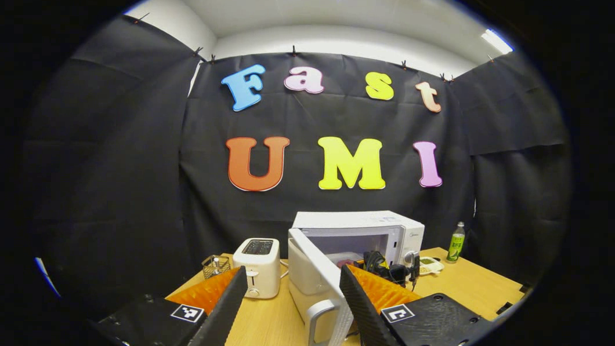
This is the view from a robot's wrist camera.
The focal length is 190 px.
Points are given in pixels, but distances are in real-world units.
> How far would I have to move to get from pixel x=419, y=125 to pixel x=300, y=95 in a straight line?
Approx. 0.707 metres
> For this image, determine the depth of pixel x=419, y=125.
Approx. 0.920 metres
> Please report the distance between the lens and pixel x=347, y=222.
Approx. 0.533 metres
